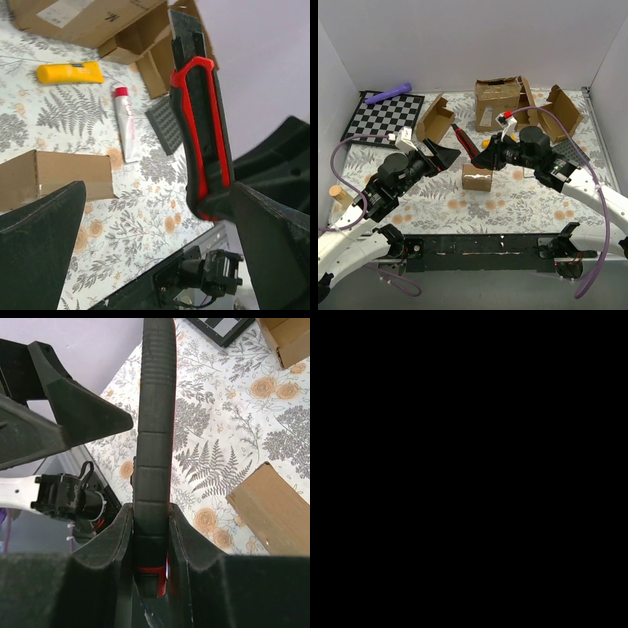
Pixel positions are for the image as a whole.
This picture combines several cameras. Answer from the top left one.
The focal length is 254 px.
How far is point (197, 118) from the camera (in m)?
0.165
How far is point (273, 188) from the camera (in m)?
0.200
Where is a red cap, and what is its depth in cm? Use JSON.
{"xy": [121, 92], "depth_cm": 53.5}
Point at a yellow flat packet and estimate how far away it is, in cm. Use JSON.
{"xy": [70, 72], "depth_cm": 43.2}
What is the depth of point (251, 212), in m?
0.117
